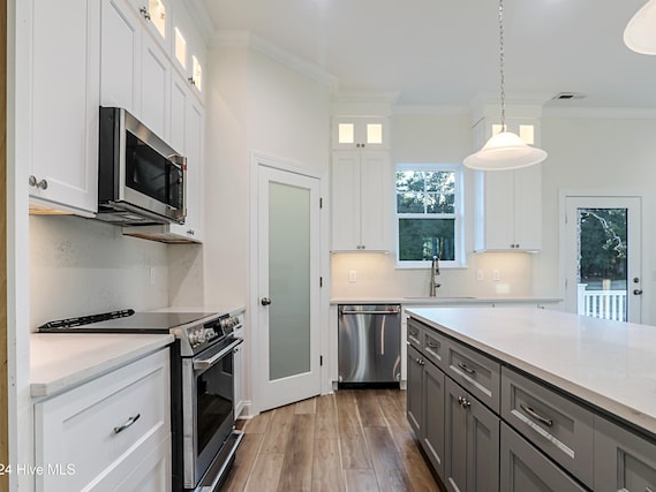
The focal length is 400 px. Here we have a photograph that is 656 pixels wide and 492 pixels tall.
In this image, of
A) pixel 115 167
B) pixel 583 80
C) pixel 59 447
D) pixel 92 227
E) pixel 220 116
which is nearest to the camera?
pixel 59 447

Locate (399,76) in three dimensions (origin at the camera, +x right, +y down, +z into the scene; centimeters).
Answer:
(71, -168, 395)

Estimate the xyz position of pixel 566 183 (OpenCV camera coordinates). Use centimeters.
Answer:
(287, -75, 473)

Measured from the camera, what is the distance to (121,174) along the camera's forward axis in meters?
1.70

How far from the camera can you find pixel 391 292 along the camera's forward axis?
4629 mm

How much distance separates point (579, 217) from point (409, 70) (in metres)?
2.76

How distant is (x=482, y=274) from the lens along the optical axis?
4.67 meters

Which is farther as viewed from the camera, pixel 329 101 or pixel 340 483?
pixel 329 101

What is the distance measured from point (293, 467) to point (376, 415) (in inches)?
40.9

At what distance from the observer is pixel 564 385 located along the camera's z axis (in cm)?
103

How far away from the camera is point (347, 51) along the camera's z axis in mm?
3483

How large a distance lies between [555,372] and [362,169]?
11.3ft

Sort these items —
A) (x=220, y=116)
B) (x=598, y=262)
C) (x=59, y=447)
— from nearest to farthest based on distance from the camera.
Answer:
1. (x=59, y=447)
2. (x=220, y=116)
3. (x=598, y=262)

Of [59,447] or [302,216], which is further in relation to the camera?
[302,216]

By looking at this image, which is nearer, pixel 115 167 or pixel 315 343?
pixel 115 167

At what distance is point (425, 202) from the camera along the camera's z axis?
15.8ft

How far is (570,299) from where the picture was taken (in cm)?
466

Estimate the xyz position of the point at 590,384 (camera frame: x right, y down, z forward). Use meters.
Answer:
(0.65, 0.34, 0.97)

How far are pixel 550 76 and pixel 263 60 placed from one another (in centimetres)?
280

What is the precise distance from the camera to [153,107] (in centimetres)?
227

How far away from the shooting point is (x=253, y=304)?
3.23 metres

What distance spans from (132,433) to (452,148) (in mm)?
4369

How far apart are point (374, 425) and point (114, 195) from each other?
7.95ft
